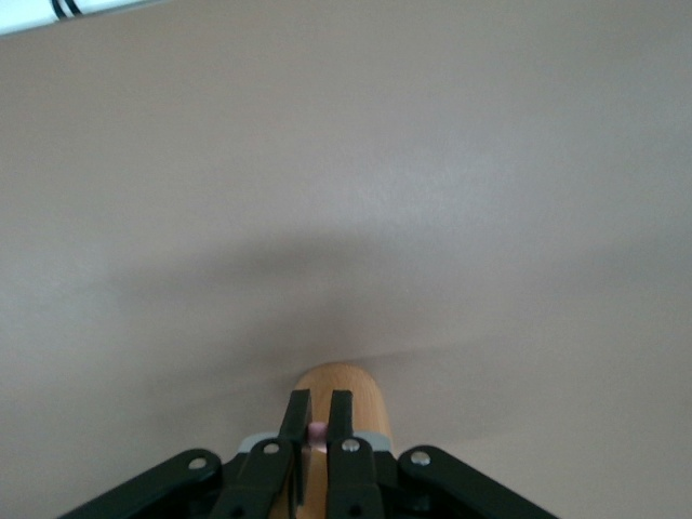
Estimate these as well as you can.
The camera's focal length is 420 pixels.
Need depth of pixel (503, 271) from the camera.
Roughly 34.2 cm
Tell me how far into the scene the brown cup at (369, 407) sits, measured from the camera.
Roughly 29.2 cm
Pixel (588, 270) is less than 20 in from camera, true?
Yep
